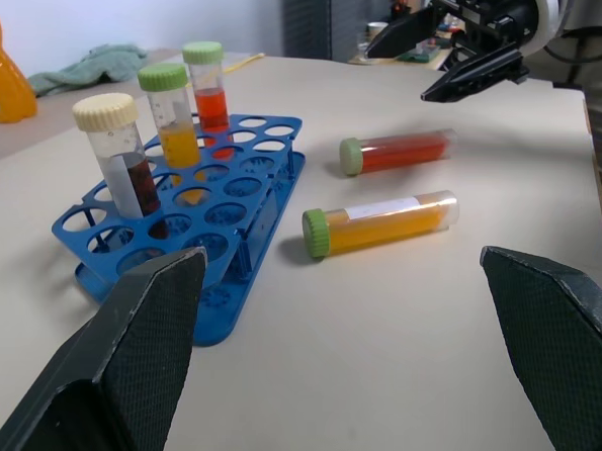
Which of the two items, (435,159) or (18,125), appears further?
(18,125)

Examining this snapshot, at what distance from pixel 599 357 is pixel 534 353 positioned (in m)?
0.018

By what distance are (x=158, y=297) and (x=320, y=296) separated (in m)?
0.190

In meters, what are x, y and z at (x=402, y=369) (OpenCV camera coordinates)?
(0.053, 0.076, 0.210)

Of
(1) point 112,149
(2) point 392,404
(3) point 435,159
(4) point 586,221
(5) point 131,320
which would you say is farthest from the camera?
(3) point 435,159

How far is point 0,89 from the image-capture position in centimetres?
54.1

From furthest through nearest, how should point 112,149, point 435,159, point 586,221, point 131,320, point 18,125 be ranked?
1. point 18,125
2. point 435,159
3. point 586,221
4. point 112,149
5. point 131,320

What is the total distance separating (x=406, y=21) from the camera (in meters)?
0.326

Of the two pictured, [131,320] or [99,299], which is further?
[99,299]

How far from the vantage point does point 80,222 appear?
1.007ft

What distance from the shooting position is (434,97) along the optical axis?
1.003 feet

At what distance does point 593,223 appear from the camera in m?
0.306

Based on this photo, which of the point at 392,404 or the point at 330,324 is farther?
the point at 330,324

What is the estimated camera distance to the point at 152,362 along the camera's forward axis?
7.0 centimetres

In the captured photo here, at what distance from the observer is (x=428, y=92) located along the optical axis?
30.4cm

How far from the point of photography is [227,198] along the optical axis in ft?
0.897

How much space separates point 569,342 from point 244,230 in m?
0.195

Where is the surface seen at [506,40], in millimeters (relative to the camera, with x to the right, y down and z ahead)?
(146, -132, 282)

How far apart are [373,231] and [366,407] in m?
0.122

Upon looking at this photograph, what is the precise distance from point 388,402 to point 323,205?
0.604 ft

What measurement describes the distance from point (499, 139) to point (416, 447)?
36.4 cm

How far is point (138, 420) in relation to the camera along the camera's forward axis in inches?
2.53

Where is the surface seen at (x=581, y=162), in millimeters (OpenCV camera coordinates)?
(275, -62, 387)
